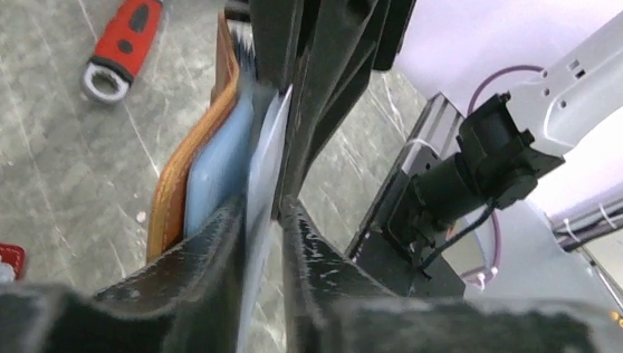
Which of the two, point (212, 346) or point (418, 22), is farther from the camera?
point (418, 22)

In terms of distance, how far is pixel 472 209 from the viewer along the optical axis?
507 mm

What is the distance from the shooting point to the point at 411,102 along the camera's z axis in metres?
0.692

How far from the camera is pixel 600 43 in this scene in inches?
15.30

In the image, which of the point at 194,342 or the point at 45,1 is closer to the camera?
the point at 194,342

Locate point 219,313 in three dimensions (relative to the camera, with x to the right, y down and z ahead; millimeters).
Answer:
(-18, 26, 94)

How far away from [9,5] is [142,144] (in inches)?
5.31

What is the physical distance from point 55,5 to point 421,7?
1.771 feet

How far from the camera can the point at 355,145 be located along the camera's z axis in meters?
0.527

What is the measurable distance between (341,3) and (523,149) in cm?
33.9

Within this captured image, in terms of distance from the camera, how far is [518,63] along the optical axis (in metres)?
0.720

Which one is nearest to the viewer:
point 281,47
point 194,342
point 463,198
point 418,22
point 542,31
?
point 194,342

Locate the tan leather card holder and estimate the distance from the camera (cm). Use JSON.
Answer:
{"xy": [171, 179], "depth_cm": 12.1}

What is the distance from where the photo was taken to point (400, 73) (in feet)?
2.362

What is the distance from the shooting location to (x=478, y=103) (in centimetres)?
77.5

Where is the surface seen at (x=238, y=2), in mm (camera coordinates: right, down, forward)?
(-31, -74, 199)

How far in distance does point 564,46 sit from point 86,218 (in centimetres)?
67.1

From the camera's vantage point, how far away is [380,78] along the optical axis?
662 millimetres
